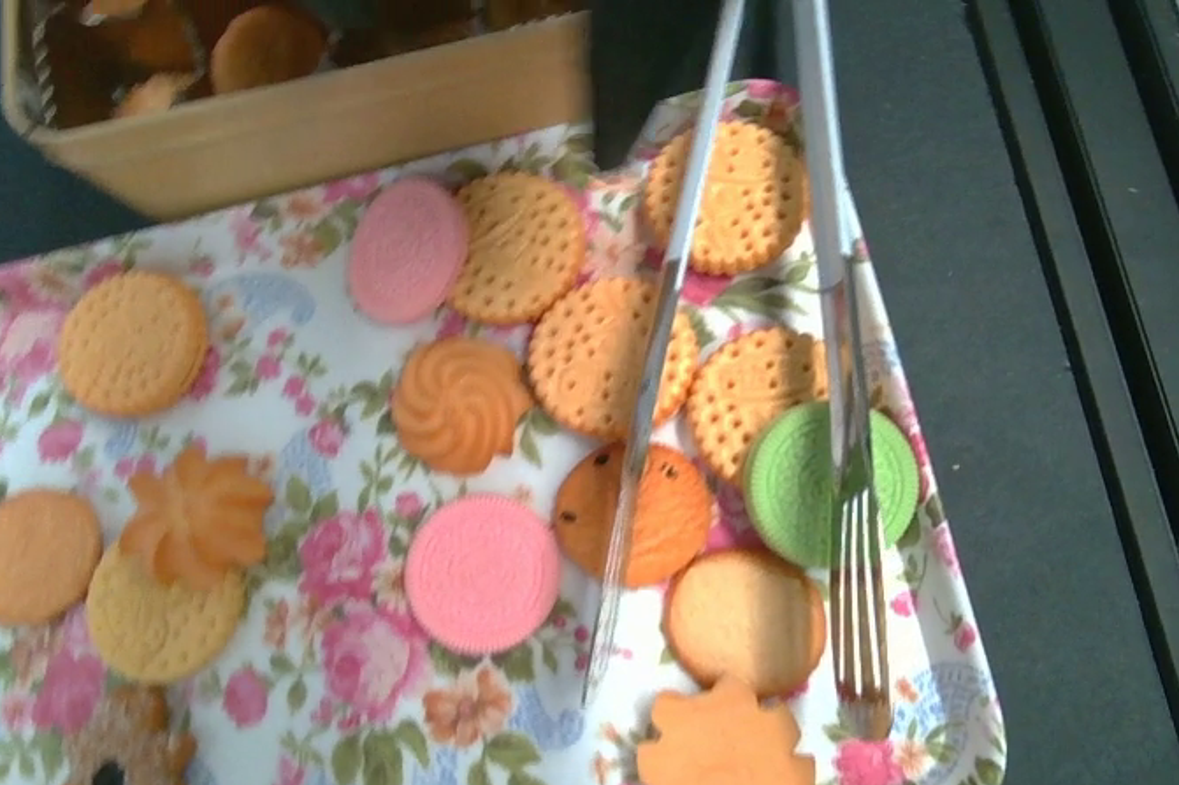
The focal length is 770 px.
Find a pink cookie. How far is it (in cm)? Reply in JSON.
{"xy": [408, 246], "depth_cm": 23.1}
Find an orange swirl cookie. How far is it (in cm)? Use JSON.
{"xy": [461, 399], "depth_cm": 21.6}
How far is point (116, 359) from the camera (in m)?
0.235
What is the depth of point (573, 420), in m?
0.216
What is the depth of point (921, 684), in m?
0.202
